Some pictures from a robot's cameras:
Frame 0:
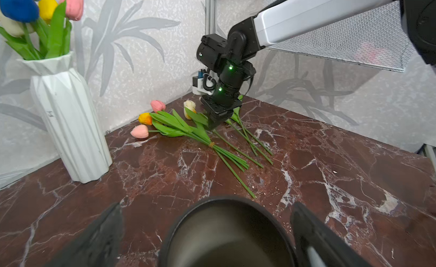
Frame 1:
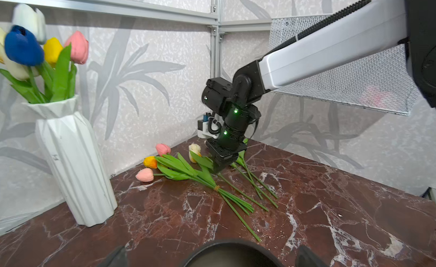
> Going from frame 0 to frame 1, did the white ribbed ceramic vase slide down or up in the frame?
down
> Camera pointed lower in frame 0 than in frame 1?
yes
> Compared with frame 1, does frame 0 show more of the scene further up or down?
down
